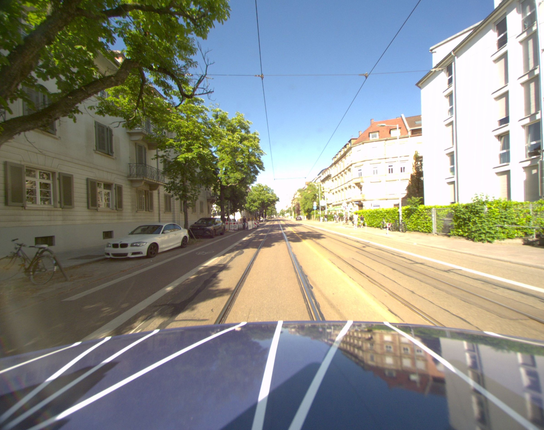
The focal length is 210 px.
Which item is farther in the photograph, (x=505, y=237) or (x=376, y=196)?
(x=376, y=196)

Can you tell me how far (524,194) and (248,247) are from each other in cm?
1790

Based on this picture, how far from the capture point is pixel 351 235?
14437 mm

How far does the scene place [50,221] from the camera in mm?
9665

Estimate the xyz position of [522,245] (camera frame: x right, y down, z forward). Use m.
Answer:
(11.65, 1.41, 9.01)

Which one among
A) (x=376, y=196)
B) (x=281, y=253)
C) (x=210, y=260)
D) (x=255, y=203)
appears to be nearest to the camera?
(x=210, y=260)

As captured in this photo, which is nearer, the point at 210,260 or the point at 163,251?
the point at 210,260

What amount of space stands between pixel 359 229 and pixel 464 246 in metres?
10.4

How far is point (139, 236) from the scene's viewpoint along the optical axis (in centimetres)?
911

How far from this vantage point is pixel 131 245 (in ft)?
26.4

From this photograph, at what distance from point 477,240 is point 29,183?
20.5 m

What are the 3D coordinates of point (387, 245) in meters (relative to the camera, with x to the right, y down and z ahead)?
(5.90, 1.54, 10.22)

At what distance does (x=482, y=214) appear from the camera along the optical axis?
9472 mm

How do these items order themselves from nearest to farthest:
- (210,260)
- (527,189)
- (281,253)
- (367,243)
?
(210,260), (281,253), (367,243), (527,189)

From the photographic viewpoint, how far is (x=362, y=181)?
130 feet

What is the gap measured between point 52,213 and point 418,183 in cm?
4017

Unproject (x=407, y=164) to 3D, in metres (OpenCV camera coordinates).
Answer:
(24.91, -9.31, 36.77)

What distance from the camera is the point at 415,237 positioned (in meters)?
12.6

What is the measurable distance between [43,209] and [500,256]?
61.1ft

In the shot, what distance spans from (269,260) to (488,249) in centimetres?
926

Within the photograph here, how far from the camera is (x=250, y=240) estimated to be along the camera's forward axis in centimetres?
1459

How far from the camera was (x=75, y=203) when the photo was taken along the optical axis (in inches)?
428

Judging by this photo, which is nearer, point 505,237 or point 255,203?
point 505,237
